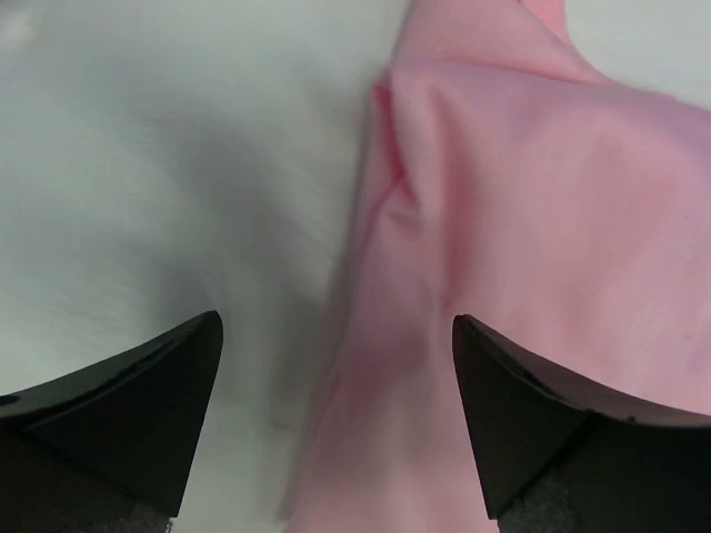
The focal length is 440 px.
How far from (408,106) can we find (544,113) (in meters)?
0.056

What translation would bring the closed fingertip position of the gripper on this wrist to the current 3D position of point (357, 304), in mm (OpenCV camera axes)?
(6, -5, 16)

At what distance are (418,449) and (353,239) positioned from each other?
0.094 meters

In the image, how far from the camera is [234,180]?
0.482ft

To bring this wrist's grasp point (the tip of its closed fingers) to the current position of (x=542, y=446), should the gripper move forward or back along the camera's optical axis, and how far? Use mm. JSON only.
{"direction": "back", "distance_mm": 70}

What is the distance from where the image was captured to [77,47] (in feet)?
0.421

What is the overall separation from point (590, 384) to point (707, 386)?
0.192 metres

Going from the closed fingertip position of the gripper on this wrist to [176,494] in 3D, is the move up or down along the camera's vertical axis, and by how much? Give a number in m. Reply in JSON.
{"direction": "down", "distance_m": 0.041}

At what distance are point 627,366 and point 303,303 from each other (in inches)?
6.18

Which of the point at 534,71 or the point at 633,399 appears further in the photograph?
the point at 534,71

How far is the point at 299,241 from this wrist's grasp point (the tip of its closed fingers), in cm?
3.2

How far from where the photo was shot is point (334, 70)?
146mm

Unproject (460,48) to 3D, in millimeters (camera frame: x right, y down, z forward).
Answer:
(38, -79, 154)

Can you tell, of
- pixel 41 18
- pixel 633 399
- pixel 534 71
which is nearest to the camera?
pixel 633 399

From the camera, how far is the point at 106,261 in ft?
0.471

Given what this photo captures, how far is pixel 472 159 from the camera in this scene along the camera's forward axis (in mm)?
164

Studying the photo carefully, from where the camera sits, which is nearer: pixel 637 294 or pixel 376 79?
pixel 376 79

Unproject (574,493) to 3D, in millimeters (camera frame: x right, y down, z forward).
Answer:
(35, 35, 68)

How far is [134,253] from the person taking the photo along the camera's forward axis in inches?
5.71

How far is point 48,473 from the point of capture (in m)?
0.065

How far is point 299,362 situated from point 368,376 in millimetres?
28

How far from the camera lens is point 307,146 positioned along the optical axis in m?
0.150

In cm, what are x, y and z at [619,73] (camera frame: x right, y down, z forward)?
(10.5, -7.8, 17.1)

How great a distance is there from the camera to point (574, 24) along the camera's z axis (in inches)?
6.37

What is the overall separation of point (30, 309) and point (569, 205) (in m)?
0.202

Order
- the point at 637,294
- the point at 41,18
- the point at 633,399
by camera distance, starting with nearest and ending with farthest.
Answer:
the point at 633,399, the point at 41,18, the point at 637,294

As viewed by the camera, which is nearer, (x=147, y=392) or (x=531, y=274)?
(x=147, y=392)
